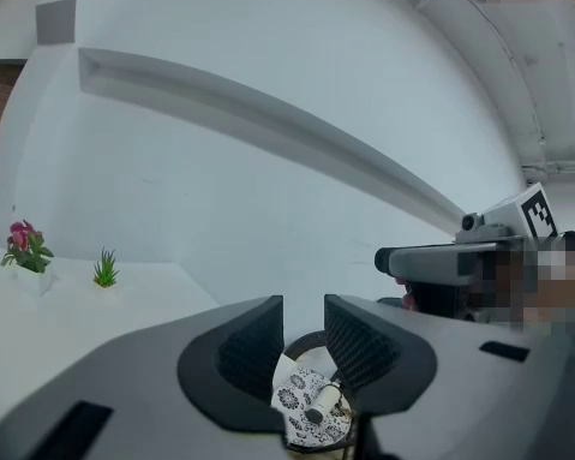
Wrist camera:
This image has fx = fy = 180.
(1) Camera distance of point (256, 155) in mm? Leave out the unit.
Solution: 723
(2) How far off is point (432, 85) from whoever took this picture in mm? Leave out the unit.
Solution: 719
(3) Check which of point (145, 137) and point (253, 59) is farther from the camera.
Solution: point (145, 137)
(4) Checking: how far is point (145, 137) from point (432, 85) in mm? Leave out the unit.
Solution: 1599
